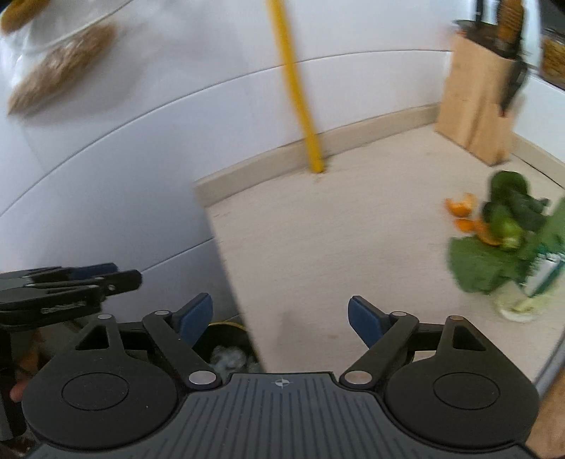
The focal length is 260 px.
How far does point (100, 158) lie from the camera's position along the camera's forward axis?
30.2 cm

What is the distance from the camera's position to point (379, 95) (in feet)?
1.344

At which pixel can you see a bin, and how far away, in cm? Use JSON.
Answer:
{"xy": [230, 350], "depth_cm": 59.5}

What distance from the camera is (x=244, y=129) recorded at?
369 millimetres

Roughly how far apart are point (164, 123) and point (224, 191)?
14.4 centimetres

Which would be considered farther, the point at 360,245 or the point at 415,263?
the point at 360,245

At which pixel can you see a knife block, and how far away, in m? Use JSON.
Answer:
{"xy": [477, 102], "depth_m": 0.300}

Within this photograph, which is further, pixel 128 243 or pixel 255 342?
pixel 128 243

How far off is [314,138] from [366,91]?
148mm

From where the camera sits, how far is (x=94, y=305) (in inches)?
5.60

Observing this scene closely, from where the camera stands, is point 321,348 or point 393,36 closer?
point 321,348

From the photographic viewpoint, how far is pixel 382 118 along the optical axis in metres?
0.431

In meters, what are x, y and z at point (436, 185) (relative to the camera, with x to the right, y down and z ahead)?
(0.224, -0.080, 0.329)

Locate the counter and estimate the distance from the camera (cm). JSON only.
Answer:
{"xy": [335, 254], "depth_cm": 28.5}

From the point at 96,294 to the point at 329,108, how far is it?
416mm

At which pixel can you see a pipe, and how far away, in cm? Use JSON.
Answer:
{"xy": [298, 88], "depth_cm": 33.8}

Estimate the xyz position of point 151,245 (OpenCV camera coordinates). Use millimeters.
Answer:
(-233, 8, 426)

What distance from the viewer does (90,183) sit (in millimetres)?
316

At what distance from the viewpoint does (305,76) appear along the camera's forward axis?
1.138ft

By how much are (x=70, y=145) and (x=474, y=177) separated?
613 mm

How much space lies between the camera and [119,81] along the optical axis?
0.820ft
